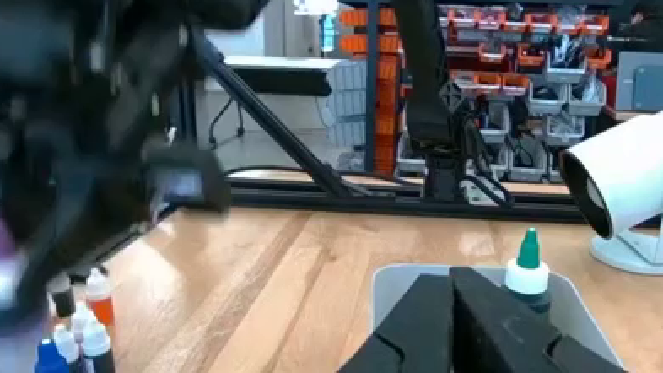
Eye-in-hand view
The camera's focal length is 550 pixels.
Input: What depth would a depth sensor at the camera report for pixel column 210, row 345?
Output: Pixel column 210, row 345 is at a depth of 45.2 cm.
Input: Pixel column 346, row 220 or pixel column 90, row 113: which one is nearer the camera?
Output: Comparing pixel column 346, row 220 with pixel column 90, row 113, the nearer to the camera is pixel column 90, row 113.
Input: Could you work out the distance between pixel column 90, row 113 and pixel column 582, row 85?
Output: The distance from pixel column 90, row 113 to pixel column 582, row 85 is 214.7 cm.
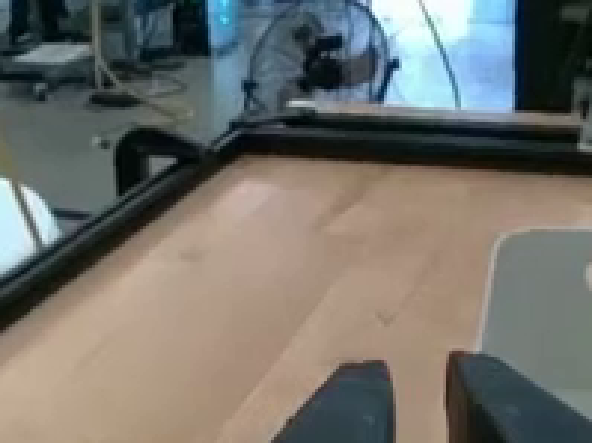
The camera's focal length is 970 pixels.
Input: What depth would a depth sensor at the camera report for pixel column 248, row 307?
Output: Pixel column 248, row 307 is at a depth of 56.3 cm.
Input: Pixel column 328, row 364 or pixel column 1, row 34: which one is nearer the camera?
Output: Comparing pixel column 328, row 364 with pixel column 1, row 34, the nearer to the camera is pixel column 328, row 364.
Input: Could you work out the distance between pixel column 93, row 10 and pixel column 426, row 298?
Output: The distance from pixel column 93, row 10 to pixel column 426, row 298 is 408.8 cm.
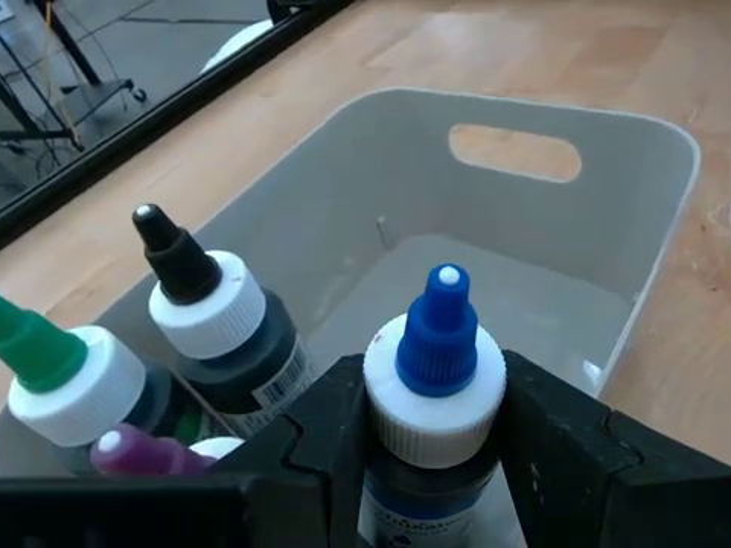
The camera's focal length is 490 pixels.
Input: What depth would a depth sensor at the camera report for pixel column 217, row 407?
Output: Pixel column 217, row 407 is at a depth of 14.1 cm.
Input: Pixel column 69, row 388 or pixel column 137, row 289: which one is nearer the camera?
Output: Comparing pixel column 69, row 388 with pixel column 137, row 289, the nearer to the camera is pixel column 69, row 388.
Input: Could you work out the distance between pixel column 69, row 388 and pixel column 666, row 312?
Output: The distance from pixel column 69, row 388 to pixel column 666, row 312 is 20.9 cm.
